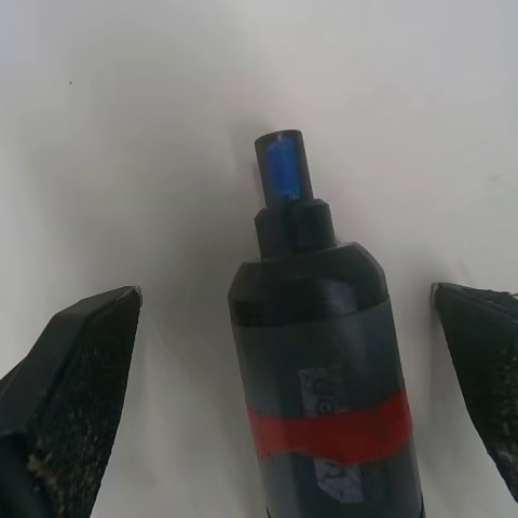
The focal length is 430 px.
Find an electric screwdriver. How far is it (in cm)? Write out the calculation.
Pixel: (325, 366)
Edges: (236, 344), (392, 317)
Size in the image = √((392 - 236)² + (344 - 317)²) = 158 px
Actual size ≈ 3.1 cm
Distance from the camera = focal length · actual size / size in the image = 430 · 3.1 / 158 = 8.4 cm
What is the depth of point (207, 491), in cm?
10.5
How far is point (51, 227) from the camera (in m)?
0.106
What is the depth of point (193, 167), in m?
0.102
